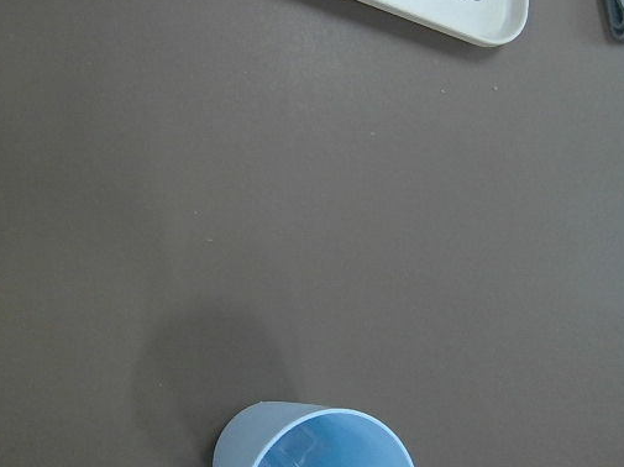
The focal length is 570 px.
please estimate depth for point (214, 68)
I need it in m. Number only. 0.310
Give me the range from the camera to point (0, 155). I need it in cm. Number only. 26.4
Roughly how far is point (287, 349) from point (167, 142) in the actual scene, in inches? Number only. 5.0
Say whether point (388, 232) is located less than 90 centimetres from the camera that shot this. Yes
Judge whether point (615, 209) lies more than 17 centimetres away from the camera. Yes
